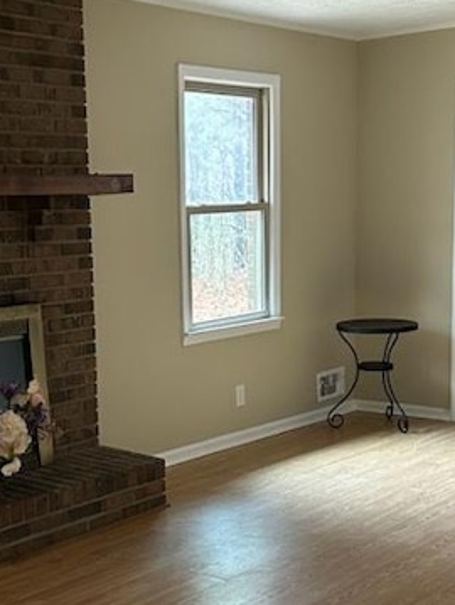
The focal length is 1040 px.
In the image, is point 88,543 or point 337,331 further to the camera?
point 337,331

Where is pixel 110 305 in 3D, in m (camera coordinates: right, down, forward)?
(-0.59, 0.02, 5.24)

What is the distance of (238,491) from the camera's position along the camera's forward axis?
5.10 meters

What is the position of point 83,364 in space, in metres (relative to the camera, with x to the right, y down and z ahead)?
(-0.70, 0.30, 5.03)

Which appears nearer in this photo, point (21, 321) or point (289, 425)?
point (21, 321)

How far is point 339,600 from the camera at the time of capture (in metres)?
3.65

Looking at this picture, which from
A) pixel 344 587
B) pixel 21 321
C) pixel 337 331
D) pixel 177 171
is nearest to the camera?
pixel 344 587

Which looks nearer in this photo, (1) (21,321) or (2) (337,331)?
(1) (21,321)

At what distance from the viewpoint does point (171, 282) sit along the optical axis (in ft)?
18.4

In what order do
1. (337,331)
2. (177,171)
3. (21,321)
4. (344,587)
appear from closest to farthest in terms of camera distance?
(344,587)
(21,321)
(177,171)
(337,331)

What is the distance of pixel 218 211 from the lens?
19.5 feet

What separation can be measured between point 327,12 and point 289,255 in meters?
1.40

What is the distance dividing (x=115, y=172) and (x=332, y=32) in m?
2.18

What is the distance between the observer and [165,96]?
5536mm

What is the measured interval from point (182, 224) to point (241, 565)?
2.20m

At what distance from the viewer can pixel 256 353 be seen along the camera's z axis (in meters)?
6.24

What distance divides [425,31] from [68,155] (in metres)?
2.81

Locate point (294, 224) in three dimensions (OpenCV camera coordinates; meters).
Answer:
(0.40, -0.47, 6.49)

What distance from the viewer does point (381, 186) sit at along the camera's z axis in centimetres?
697

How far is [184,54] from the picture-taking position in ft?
18.5

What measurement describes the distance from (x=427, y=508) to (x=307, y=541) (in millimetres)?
753

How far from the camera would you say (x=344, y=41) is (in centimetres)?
691

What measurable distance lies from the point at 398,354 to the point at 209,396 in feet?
5.37
